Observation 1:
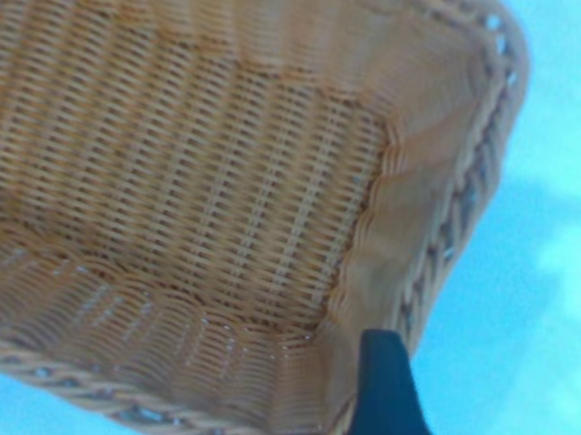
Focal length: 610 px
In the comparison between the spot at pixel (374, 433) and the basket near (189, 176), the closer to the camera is the spot at pixel (374, 433).
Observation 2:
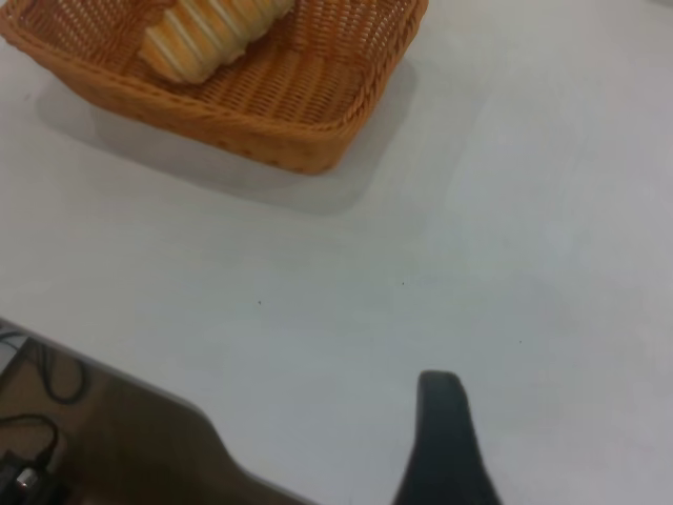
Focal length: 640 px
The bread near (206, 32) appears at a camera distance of 52.0 cm.
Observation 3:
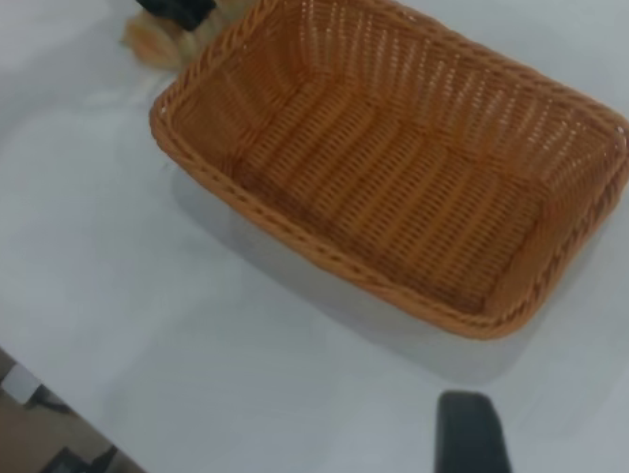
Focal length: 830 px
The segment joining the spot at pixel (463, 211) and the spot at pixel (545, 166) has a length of 6.7 cm.
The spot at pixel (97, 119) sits 68.0 cm from the camera.
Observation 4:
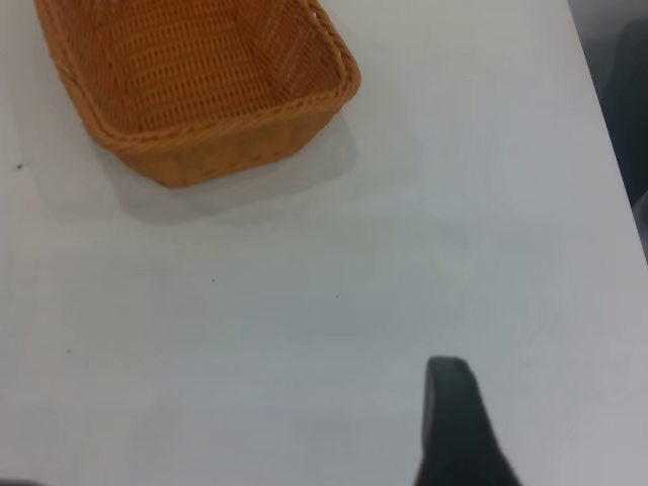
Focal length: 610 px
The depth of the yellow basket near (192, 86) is 55.5 cm.
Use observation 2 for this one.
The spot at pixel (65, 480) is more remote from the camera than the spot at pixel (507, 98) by 60.8 cm.
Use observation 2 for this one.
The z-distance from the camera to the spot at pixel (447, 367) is 44.8 cm.
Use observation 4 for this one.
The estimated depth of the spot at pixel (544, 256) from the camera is 49.8 cm.
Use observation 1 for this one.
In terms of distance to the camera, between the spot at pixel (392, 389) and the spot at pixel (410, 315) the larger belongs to the spot at pixel (410, 315).
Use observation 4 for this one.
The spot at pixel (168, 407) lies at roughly 41.5 cm from the camera.
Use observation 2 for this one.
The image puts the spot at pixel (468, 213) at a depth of 51.7 cm.
